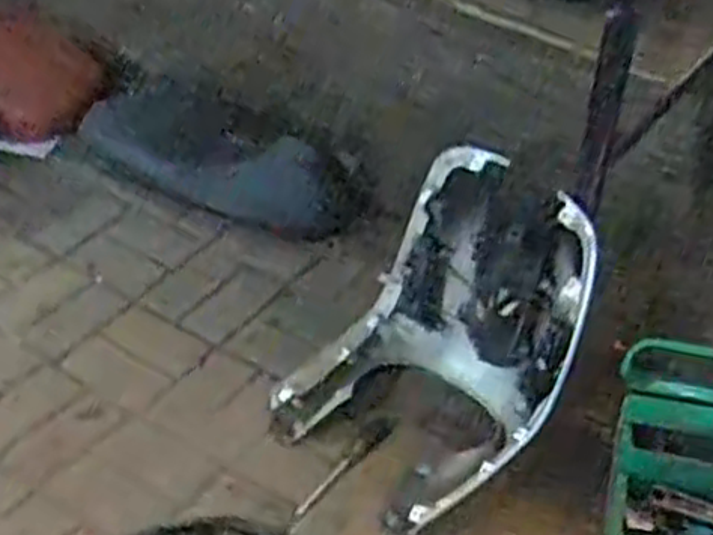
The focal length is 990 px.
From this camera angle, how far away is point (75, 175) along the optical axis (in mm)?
2211

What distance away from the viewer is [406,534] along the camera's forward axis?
1501 millimetres

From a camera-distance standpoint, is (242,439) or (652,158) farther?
(652,158)

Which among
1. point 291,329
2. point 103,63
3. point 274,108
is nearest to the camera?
point 291,329

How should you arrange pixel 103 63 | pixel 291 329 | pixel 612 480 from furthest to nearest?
pixel 103 63 → pixel 291 329 → pixel 612 480

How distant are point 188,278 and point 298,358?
0.365m

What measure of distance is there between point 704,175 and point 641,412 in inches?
27.96

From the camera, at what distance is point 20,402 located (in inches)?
70.74

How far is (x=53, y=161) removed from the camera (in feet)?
7.241

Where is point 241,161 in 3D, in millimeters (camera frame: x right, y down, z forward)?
(-250, -230, 2236)

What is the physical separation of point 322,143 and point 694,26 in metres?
0.803

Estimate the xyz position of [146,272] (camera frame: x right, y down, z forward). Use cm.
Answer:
(-41.8, 1.3, 203.6)

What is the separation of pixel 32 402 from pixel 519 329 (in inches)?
34.27

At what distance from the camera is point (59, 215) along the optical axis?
220.5cm

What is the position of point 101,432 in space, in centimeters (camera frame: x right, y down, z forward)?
(-43.3, 28.3, 171.6)

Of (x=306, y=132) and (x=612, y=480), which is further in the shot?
(x=306, y=132)

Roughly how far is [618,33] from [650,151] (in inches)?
13.18

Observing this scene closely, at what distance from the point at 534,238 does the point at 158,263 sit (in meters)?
0.832

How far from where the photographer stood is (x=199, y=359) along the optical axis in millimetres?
1831

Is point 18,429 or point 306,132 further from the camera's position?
point 306,132

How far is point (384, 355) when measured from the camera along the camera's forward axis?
176.5cm

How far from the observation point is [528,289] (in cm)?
160.7

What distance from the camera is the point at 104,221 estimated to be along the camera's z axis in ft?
7.323
